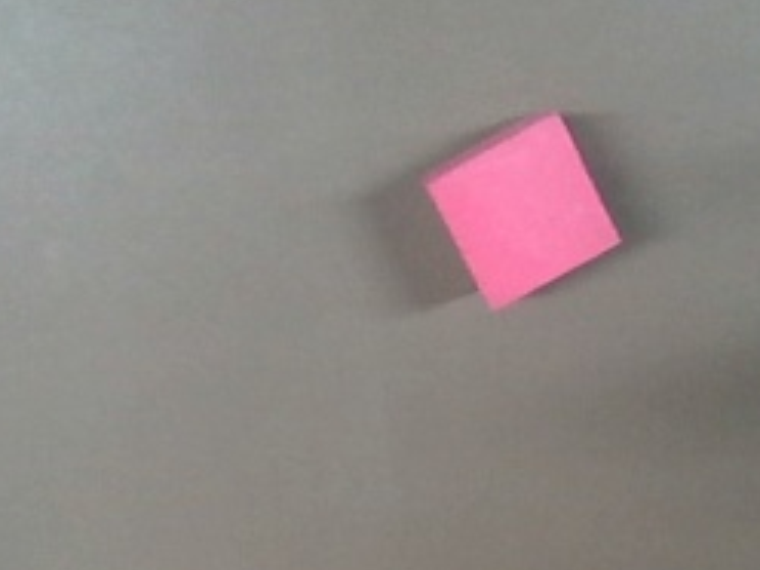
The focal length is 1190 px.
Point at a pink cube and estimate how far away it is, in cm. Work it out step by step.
Location: (519, 203)
Endpoints: (488, 141), (559, 277)
Size in pixels = sqrt((559 - 488)**2 + (277 - 141)**2) = 153 px
Real size ~ 6.2 cm
Depth = focal length * real size / size in pixels = 1190 * 6.2 / 153 = 48.2 cm
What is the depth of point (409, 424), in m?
0.565
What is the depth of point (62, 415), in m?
0.567
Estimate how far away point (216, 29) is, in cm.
52.0
